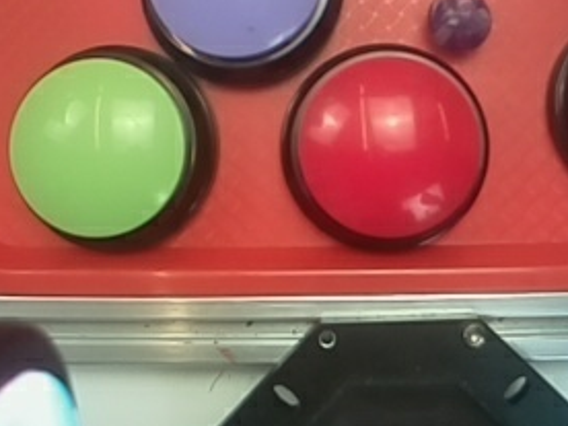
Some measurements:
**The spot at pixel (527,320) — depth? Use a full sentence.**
The z-distance from the camera to the spot at pixel (527,320) is 28.3 centimetres.

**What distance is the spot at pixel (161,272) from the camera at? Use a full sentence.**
The camera is separated from the spot at pixel (161,272) by 29.2 centimetres.

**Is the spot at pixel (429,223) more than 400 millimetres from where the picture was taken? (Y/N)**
N

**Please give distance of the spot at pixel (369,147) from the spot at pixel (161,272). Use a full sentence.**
The spot at pixel (369,147) and the spot at pixel (161,272) sit about 10.2 centimetres from each other.

